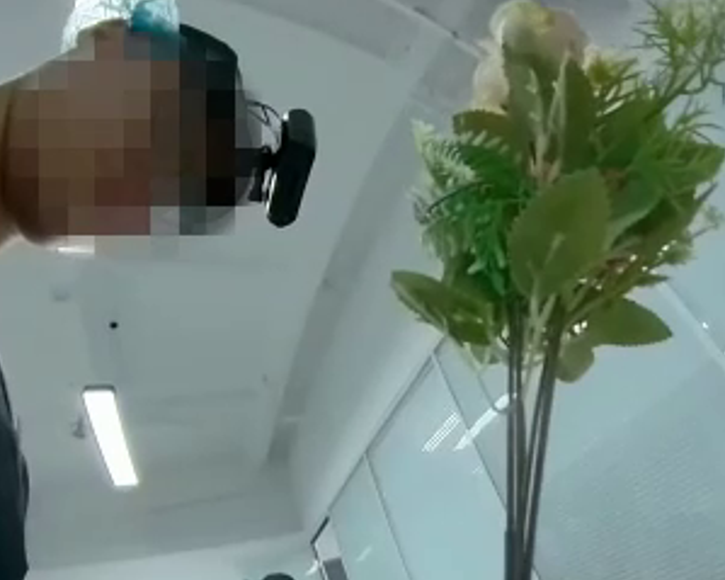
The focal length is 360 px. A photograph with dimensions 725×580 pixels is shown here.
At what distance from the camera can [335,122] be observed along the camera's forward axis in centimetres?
223.9

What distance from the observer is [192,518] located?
3.782m

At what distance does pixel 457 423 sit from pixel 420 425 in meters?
0.335

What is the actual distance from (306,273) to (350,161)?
2.850ft

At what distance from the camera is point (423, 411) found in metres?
2.011

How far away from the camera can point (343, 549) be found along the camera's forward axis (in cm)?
276.5

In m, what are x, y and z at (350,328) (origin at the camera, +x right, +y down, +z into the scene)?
(-0.101, 0.302, 3.047)

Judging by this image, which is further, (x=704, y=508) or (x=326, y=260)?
(x=326, y=260)

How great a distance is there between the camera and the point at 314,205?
2554mm

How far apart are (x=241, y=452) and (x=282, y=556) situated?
1.267 m

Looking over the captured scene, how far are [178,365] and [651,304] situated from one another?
3366 mm

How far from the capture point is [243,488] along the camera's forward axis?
13.447 feet

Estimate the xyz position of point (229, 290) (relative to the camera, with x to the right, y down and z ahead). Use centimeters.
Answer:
(-95.7, -2.5, 283.4)

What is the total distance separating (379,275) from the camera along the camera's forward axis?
2749 mm

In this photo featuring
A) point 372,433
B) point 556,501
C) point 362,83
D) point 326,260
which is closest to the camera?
point 556,501

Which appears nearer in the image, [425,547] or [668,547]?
[668,547]

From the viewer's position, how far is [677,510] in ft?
2.236

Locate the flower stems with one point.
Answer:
[524, 486]
